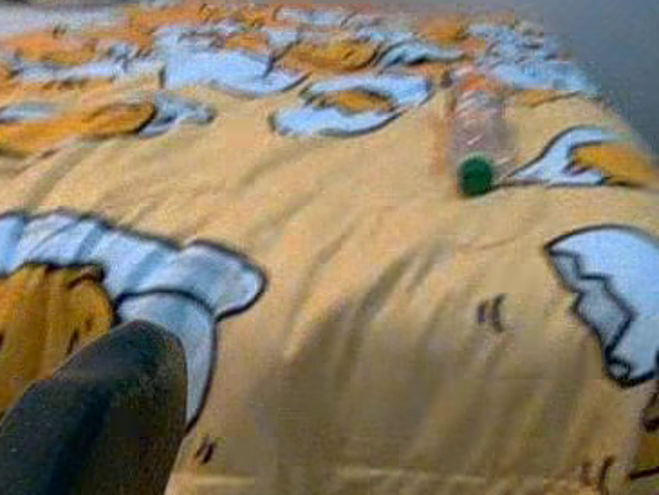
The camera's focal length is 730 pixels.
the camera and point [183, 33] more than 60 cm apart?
yep

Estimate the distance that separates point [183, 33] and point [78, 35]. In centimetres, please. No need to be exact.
~16 cm

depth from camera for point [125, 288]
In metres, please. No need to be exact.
Around 0.50 m.

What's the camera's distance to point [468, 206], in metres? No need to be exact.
Looks like 0.55 m.

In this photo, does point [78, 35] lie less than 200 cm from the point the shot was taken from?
yep

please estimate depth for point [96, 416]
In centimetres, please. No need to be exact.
7 cm, roughly.

